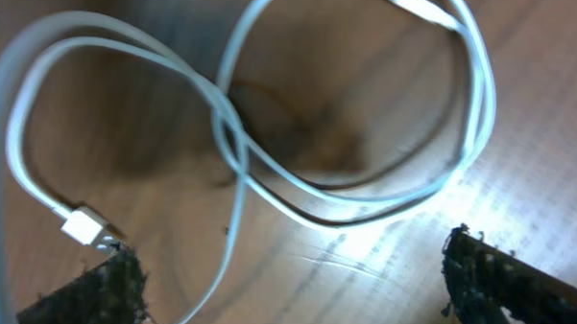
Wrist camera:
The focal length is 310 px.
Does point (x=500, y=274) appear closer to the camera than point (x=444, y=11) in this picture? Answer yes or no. Yes.
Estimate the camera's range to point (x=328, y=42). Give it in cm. About 12.2 centimetres.
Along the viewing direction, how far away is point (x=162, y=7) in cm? About 12.3 centimetres.
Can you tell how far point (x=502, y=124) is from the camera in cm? About 12.6 centimetres.
